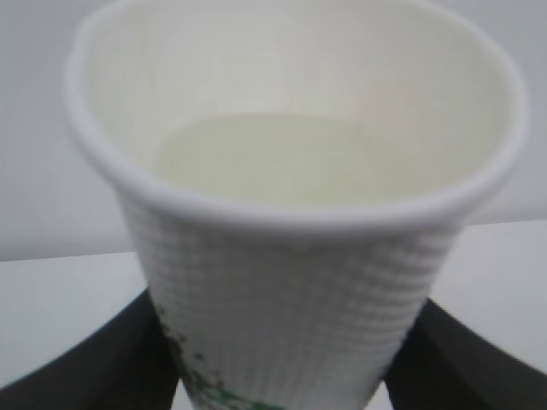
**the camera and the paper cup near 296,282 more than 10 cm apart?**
No

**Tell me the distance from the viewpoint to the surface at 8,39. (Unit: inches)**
10.8 in

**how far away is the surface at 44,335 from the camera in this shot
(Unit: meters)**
0.289 m

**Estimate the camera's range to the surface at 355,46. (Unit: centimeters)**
11.1 cm

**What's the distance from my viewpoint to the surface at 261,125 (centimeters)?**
12.7 cm

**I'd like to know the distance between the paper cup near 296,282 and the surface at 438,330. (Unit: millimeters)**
41 mm

